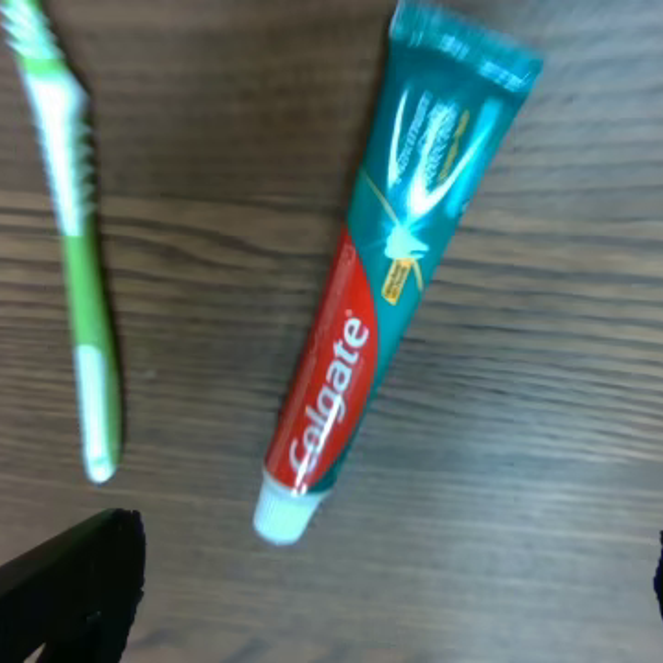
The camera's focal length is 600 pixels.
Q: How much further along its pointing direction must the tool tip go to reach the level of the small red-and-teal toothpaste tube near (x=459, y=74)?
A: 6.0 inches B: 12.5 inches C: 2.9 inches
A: C: 2.9 inches
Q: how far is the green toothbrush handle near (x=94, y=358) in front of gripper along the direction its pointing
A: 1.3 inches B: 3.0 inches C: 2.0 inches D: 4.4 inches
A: B: 3.0 inches
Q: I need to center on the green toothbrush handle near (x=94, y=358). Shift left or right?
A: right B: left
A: B: left
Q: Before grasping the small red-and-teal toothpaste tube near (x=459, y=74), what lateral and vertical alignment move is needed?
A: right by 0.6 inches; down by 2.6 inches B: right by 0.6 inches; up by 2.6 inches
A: B: right by 0.6 inches; up by 2.6 inches
